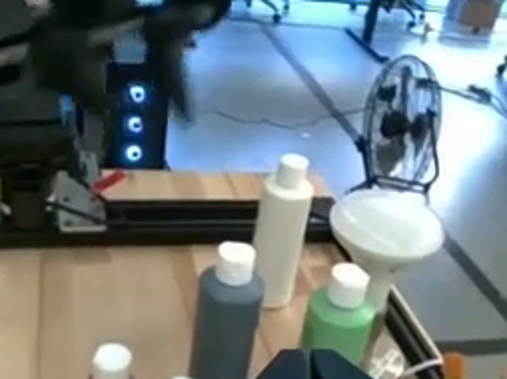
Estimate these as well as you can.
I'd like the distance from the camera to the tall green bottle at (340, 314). Approximately 18 inches.
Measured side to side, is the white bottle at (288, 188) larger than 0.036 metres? Yes.
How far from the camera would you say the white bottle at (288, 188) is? Maybe 24 inches.
